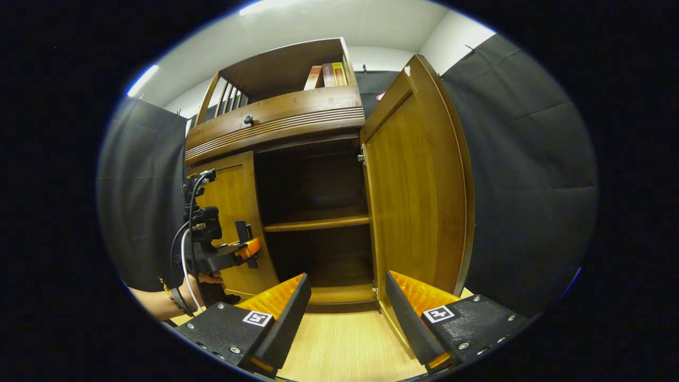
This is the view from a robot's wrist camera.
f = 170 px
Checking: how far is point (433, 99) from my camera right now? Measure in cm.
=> about 9.9cm
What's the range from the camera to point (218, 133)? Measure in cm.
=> about 38.4cm
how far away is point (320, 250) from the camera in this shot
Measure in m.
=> about 0.826m
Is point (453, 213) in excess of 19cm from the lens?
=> no
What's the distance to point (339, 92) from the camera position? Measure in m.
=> about 0.373m
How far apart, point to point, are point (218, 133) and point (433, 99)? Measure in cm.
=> about 54.3cm
